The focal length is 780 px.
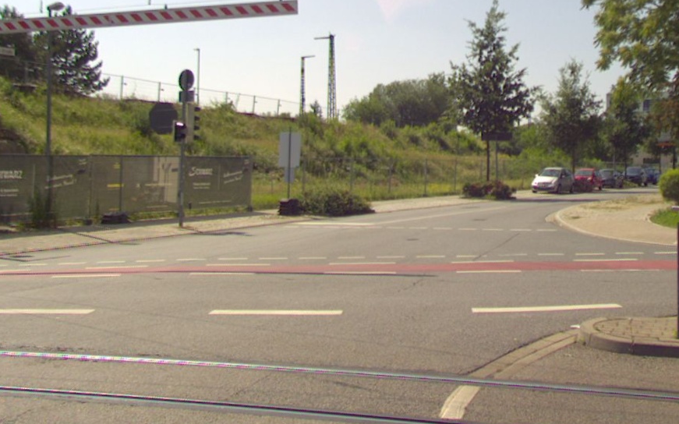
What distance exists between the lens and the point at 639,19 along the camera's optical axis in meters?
34.5

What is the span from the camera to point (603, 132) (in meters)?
52.9

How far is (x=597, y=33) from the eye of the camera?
108ft

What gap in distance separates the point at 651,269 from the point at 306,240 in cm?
886

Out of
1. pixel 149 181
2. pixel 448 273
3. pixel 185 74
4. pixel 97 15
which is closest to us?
pixel 448 273

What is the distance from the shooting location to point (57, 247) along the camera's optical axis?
18.3m

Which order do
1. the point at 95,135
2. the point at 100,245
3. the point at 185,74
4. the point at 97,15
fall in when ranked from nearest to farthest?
the point at 97,15 → the point at 100,245 → the point at 185,74 → the point at 95,135

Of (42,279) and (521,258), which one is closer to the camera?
(42,279)

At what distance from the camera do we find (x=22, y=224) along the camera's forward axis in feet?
69.4

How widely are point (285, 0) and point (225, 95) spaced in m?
46.7

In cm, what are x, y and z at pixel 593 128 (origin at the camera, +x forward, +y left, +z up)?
(5143, -1733, 550)

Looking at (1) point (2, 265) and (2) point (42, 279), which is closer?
(2) point (42, 279)

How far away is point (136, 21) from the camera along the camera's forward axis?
46.3 feet

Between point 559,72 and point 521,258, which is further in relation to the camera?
point 559,72

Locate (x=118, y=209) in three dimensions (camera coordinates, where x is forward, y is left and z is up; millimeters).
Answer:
(23958, 6526, 124)

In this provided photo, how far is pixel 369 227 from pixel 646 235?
307 inches

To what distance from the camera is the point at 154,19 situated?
14.0 m

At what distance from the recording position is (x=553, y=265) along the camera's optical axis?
1192 centimetres

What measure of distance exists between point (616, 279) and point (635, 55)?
21536mm

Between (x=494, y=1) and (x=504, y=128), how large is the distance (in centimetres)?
650

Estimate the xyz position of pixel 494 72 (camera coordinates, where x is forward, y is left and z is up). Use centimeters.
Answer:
(3927, -807, 701)

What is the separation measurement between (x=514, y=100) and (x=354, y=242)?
23892mm

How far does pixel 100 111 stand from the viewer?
46414mm
